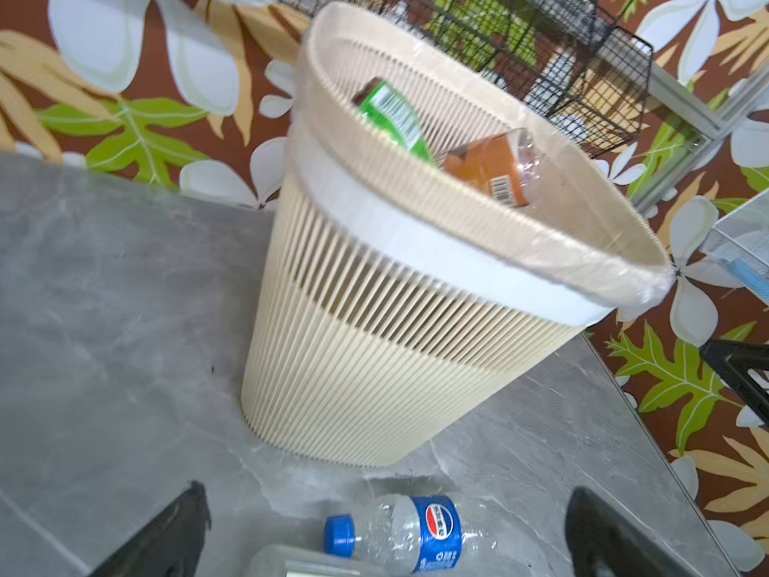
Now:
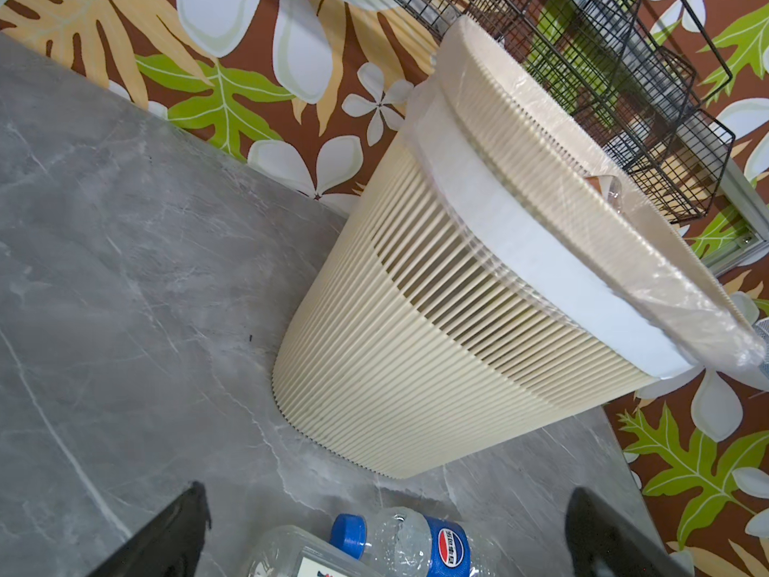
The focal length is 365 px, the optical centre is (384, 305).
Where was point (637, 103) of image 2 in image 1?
[553, 34]
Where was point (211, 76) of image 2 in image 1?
[118, 113]
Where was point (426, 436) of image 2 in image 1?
[393, 425]
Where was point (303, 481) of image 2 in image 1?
[290, 495]
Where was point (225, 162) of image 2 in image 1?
[156, 197]
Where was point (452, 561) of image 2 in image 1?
[442, 533]
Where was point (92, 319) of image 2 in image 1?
[44, 395]
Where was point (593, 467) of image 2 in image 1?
[584, 401]
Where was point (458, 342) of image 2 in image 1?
[385, 339]
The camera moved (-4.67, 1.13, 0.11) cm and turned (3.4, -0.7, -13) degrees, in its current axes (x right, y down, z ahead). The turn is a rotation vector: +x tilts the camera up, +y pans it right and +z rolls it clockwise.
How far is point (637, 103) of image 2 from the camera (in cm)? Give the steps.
Match in image 1: (553, 34)
Lens distortion: small, but non-square pixels can throw off triangulation
Depth by eye ≈ 50.2 cm
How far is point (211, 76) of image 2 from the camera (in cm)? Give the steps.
Match in image 1: (118, 113)
Lens distortion: small, but non-square pixels can throw off triangulation
Depth by eye ≈ 46.8 cm
